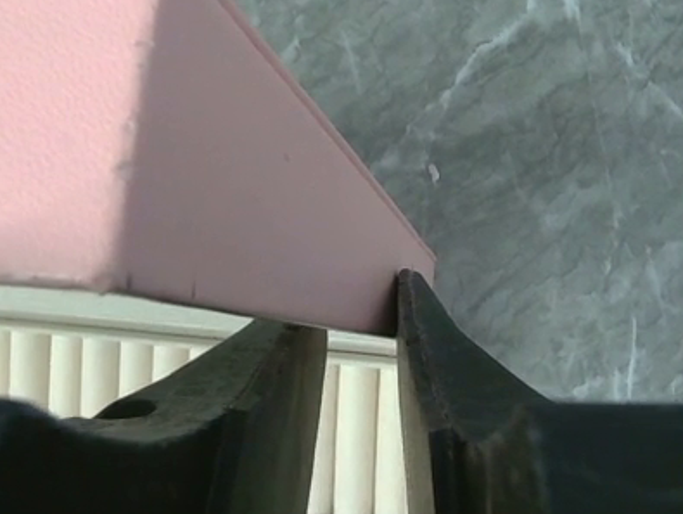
[request] ok so point [51, 402] and point [7, 45], which one is further away from the camera in this shot
[reply] point [51, 402]
[request] Estimate how far from the lens point [592, 7] is. (in inches) Digits only.
[reply] 10.4
[request] What's the camera depth reading for point [293, 244] in inches? Digits only.
[reply] 3.7
[request] How far from the camera would you say point [353, 506] is in inches? Digits only.
[reply] 9.0
[request] Which is the far one, point [239, 301] or point [42, 388]?
[reply] point [42, 388]
